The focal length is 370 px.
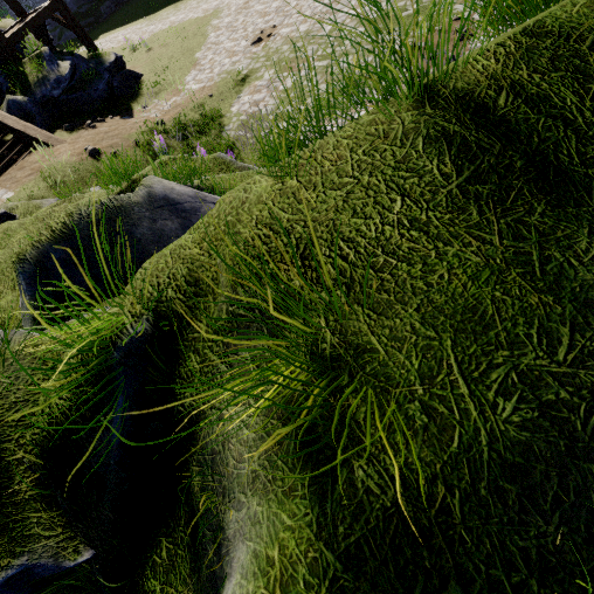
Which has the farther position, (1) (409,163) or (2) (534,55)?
(2) (534,55)

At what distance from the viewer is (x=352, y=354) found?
58.7 inches

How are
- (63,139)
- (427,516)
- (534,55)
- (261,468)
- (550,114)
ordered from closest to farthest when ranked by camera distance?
1. (427,516)
2. (261,468)
3. (550,114)
4. (534,55)
5. (63,139)

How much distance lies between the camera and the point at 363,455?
134cm

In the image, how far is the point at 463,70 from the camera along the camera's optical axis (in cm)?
185

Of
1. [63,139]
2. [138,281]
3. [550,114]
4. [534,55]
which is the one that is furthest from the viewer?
[63,139]

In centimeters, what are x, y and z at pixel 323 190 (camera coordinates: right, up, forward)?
(13, 53, 187)

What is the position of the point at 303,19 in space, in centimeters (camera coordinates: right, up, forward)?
(21, 1015, 1358)

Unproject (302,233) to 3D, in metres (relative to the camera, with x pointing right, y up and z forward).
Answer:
(0.02, 0.31, 1.81)

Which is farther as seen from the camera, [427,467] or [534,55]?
[534,55]

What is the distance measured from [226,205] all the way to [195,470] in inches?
58.5

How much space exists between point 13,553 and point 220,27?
20.4 metres

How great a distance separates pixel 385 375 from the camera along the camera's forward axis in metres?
1.41

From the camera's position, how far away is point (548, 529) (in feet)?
3.99

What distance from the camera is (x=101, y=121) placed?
42.2 feet

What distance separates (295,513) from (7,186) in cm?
1293

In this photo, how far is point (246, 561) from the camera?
1398 millimetres

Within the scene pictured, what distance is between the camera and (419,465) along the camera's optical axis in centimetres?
117

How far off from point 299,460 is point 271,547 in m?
0.31

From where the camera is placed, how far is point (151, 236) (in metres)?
4.41

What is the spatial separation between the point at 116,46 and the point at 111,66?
36.9ft

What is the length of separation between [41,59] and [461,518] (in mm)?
17796
